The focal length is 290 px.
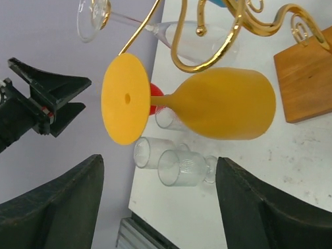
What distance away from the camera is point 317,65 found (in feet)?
1.393

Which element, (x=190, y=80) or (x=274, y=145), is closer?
(x=190, y=80)

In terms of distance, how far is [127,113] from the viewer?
9.38 inches

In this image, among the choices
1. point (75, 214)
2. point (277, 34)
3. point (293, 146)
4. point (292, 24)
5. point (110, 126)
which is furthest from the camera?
point (277, 34)

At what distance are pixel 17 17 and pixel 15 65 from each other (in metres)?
0.278

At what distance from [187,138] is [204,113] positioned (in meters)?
0.399

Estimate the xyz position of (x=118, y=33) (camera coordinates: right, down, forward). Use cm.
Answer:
(-12.6, -24.5, 76.7)

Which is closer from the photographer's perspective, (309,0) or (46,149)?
(309,0)

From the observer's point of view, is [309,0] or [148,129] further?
[148,129]

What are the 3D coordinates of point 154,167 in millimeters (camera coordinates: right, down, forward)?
(-23, 92, 608)

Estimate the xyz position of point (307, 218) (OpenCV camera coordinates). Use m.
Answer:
(0.035, 0.023, 0.069)

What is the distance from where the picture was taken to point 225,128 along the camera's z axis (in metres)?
0.282

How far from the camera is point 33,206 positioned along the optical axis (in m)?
0.079

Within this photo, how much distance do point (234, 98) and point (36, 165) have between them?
1.889ft

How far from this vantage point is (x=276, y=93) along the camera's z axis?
49.6 centimetres

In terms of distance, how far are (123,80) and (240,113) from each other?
11.9cm

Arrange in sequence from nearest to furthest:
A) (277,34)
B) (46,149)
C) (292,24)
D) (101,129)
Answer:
(292,24) < (277,34) < (46,149) < (101,129)

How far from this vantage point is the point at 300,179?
443mm

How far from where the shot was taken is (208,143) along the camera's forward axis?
2.007 feet

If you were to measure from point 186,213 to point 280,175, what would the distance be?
25.0 centimetres

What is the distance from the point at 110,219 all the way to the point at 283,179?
1.787 ft

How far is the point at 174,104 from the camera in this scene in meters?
0.269

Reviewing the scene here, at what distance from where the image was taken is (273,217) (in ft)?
0.242
